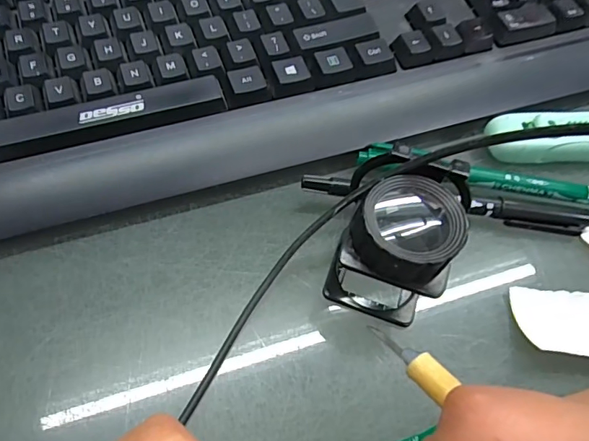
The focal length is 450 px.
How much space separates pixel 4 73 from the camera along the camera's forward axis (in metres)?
0.212

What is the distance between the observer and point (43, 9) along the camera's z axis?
0.768 feet

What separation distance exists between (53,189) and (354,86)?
16.5 cm

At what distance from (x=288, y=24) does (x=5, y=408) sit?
0.235 meters

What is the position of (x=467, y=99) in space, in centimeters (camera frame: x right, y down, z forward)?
(9.0, -6.5, 27.1)

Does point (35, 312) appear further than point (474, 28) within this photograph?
No

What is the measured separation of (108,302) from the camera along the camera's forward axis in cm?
19.3

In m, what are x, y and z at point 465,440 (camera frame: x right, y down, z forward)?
(0.039, 0.052, 0.112)

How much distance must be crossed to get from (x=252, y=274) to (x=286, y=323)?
0.028m

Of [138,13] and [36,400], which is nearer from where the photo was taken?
[36,400]

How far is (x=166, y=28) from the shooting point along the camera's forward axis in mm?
241

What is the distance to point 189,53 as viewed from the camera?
9.34 inches

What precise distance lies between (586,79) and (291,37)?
17.7cm

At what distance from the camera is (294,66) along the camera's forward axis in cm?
24.5

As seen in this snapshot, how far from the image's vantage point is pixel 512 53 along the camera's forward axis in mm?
288

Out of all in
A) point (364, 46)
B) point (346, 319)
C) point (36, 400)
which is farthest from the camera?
point (364, 46)

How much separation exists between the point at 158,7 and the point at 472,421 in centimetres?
24.3

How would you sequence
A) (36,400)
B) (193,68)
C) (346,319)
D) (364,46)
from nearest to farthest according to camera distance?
(36,400)
(346,319)
(193,68)
(364,46)

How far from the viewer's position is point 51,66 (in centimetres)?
21.9

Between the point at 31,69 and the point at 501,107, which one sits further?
the point at 501,107

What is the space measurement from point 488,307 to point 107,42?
0.749 ft

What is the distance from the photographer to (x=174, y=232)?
21.7cm

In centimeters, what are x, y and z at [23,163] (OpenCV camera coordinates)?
(-13.0, -2.8, 20.0)
